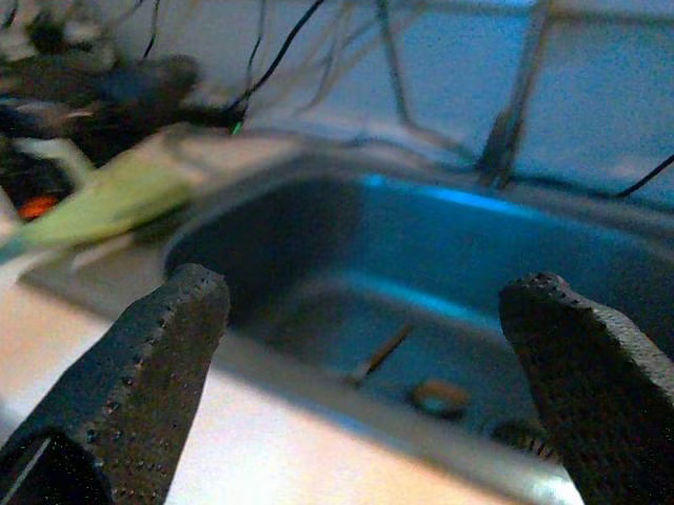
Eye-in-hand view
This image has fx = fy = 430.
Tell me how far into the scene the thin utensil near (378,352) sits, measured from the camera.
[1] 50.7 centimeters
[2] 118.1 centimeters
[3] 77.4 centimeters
1
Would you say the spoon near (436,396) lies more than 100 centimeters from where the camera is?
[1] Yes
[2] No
2
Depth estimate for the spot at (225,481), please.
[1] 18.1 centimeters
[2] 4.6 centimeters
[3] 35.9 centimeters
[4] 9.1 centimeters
1
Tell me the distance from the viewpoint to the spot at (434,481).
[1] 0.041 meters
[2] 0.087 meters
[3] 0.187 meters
3
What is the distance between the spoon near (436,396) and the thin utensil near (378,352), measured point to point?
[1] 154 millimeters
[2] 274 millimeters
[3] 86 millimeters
3
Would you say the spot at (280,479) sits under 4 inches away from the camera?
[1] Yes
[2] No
2
